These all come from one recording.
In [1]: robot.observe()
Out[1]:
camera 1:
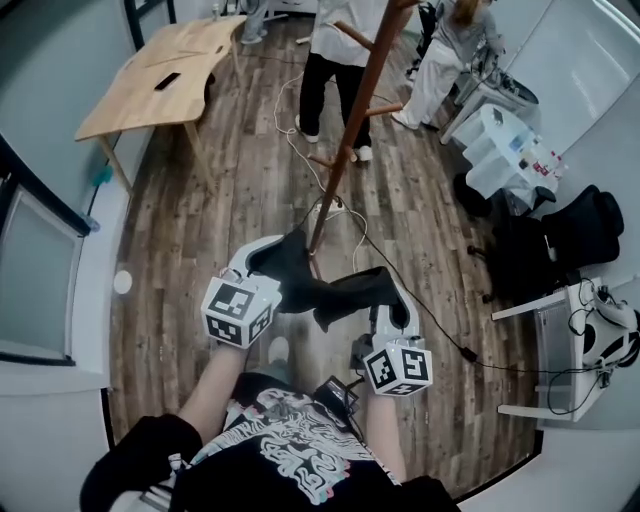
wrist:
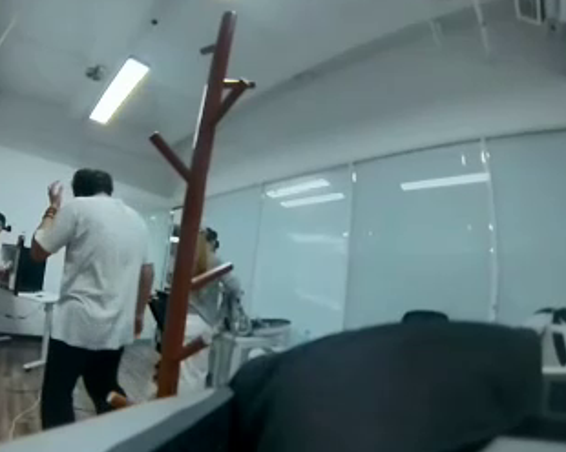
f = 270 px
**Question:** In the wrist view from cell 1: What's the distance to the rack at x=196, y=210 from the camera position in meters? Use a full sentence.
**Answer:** The camera is separated from the rack at x=196, y=210 by 0.43 m.

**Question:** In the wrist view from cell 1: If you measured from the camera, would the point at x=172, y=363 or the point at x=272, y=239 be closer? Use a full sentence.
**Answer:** Comparing the point at x=172, y=363 with the point at x=272, y=239, the nearer to the camera is the point at x=172, y=363.

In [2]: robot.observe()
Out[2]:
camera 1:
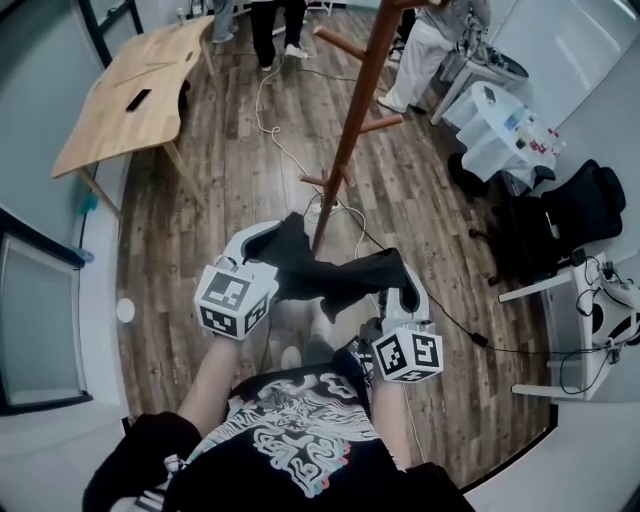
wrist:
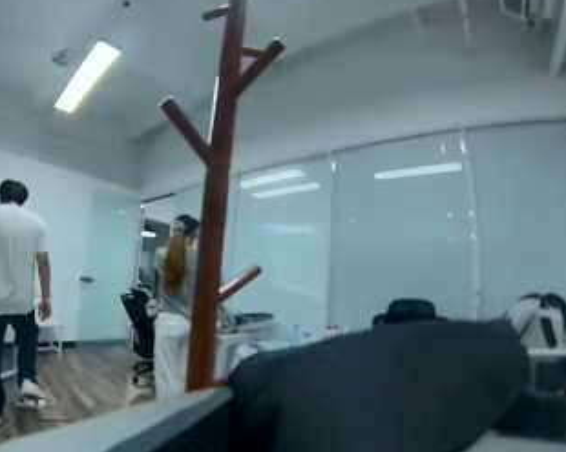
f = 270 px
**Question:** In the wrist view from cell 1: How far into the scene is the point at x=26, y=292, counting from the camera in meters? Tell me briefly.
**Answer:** The point at x=26, y=292 is at a depth of 2.08 m.

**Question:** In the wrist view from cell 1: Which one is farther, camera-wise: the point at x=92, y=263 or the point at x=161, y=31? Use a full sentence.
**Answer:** Ranking the point at x=92, y=263 and the point at x=161, y=31 by depth, the farther comes out as the point at x=161, y=31.

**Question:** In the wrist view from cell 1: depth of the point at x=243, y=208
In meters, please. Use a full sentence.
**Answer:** The distance from the camera to the point at x=243, y=208 is 3.45 m.

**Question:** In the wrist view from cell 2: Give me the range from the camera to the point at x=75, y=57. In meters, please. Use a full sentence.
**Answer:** Along the camera's viewing axis, the point at x=75, y=57 is 2.32 m out.

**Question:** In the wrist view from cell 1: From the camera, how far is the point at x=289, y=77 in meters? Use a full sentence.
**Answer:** The image puts the point at x=289, y=77 at a depth of 3.01 m.

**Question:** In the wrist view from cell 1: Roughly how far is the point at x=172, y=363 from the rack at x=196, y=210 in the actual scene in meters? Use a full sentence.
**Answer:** distance from the point at x=172, y=363 to the rack at x=196, y=210 is roughly 0.25 m

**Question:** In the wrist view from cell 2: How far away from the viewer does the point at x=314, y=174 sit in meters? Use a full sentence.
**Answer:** From where the picture was taken, the point at x=314, y=174 is about 2.70 m away.

